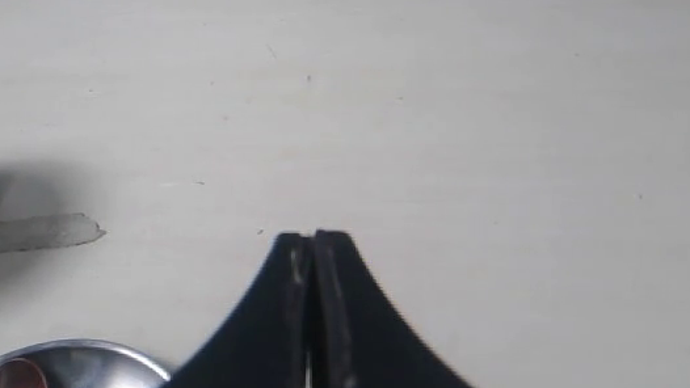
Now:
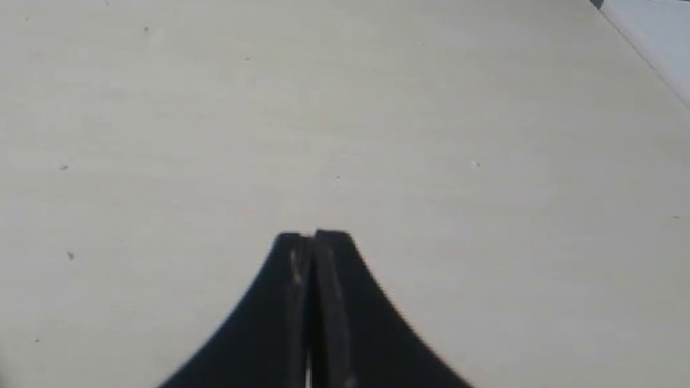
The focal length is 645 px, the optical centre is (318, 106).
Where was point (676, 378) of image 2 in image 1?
out of view
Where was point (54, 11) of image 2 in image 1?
[232, 70]
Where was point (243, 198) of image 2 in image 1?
[408, 250]
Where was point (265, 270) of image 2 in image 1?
on the gripper
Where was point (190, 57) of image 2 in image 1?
[349, 102]
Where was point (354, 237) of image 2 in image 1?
[512, 285]
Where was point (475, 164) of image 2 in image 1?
[633, 193]
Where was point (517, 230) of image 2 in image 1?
[678, 267]
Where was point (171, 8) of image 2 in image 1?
[327, 50]
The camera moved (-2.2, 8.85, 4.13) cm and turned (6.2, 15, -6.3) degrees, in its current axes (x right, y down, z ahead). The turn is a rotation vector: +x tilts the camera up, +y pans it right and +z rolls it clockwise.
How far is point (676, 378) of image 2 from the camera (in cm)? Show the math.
Same point in image 1: out of view, so can't triangulate
Estimated depth: about 32.0 cm
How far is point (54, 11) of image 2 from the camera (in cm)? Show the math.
Same point in image 1: (232, 70)
Lens distortion: small
With the camera's turn undone = (232, 70) rotated by (-6.2, -15, 6.3) degrees = (51, 120)
Disparity in y = 120 - 11 = 109 px
Pixels from centre = 120 - 106 = 14 px
Depth = (focal length * move down - pixels from centre * move ahead) / disparity = (645 * 8.85 - 14 * 4.13) / 109 = (5708.25 - 57.82) / 109 = 5650.43 / 109 = 51.8 cm
